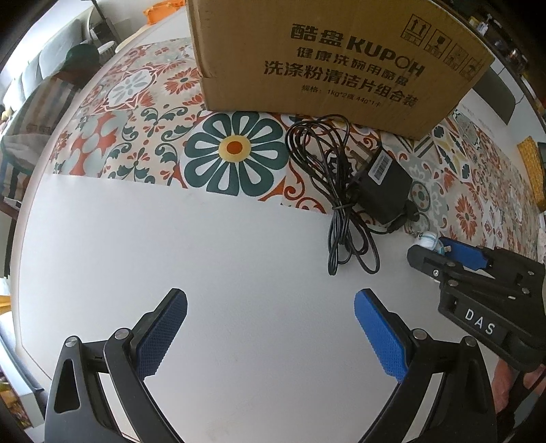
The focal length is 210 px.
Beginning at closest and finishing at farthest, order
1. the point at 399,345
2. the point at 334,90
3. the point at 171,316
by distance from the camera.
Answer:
the point at 399,345 < the point at 171,316 < the point at 334,90

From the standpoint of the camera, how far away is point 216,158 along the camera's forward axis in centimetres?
16.1

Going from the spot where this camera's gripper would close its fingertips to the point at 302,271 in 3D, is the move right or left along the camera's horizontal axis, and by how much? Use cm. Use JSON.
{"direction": "right", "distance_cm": 2.3}

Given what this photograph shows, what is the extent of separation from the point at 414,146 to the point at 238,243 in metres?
0.218

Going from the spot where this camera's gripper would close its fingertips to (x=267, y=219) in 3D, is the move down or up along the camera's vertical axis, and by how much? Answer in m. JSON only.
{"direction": "up", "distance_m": 0.044}

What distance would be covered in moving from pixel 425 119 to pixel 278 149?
155 millimetres

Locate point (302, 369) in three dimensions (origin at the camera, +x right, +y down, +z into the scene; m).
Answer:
(0.023, 0.101, 0.129)

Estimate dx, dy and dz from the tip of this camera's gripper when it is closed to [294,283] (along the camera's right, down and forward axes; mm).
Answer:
(17, 2, 12)

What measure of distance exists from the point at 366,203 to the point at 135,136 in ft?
0.728

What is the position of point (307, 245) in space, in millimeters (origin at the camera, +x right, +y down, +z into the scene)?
(27, 10, 150)

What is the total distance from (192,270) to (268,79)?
15.7cm

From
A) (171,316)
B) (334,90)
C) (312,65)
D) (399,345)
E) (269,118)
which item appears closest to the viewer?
(399,345)

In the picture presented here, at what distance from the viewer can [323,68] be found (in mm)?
118

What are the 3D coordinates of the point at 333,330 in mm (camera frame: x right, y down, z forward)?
(46, 72, 137)

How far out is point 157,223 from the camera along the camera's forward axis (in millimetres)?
146

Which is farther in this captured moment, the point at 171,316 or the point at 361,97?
the point at 361,97

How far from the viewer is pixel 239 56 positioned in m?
0.110

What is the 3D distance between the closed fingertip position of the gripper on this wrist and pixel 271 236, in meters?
0.037

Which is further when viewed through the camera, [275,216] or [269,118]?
[269,118]

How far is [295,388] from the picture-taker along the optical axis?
0.408 ft

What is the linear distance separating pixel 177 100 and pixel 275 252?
0.189 meters

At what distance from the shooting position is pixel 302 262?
0.482 ft

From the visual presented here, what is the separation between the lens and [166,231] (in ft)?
0.477

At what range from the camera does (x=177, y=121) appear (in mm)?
170

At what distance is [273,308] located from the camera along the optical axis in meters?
0.138

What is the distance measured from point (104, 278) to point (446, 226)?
1.083ft

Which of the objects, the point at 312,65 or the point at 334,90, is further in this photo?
the point at 334,90
